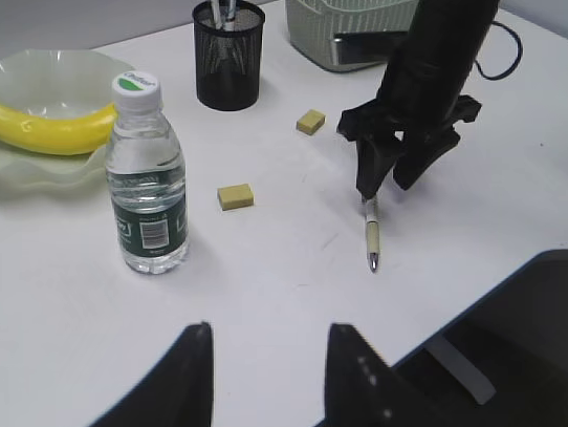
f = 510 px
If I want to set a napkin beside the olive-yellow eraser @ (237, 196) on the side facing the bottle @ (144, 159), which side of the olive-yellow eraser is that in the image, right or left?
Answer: Left
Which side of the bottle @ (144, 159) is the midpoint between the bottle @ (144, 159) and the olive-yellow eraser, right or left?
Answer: Right
